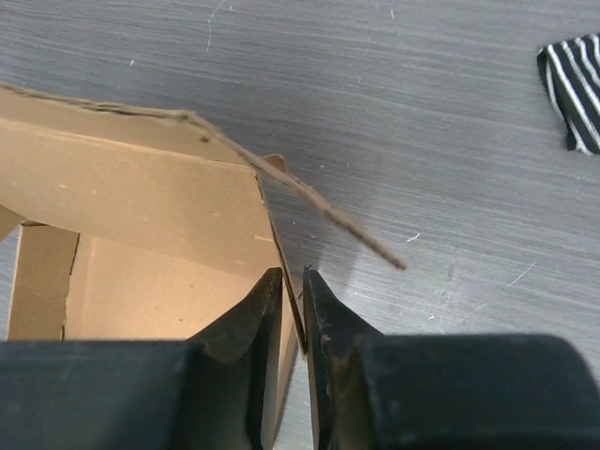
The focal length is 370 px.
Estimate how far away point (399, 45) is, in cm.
30.6
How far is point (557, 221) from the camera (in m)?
0.295
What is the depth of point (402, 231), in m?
0.322
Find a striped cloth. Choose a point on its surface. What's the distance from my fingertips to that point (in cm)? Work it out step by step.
Where the fingertips would meet: at (289, 273), depth ≈ 14.9 cm
Striped cloth: at (567, 63), depth ≈ 27.1 cm
Forward = object depth − fingertip depth = 27.1 − 14.9 = 12.2 cm
Right of the fingertips ≈ 20.5 cm
Down from the fingertips ≈ -14.1 cm
Distance = √(forward² + right² + down²) = √(12.2² + 20.5² + (-14.1)²) = 27.7 cm
